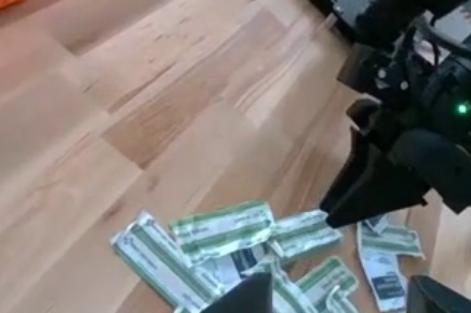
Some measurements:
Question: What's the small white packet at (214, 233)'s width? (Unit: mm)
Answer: 34 millimetres

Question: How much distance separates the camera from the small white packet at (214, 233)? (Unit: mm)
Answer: 344 millimetres

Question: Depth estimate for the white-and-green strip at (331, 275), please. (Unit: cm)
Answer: 39.2 centimetres

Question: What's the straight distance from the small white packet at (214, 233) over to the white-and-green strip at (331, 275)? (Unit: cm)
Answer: 10.6 centimetres

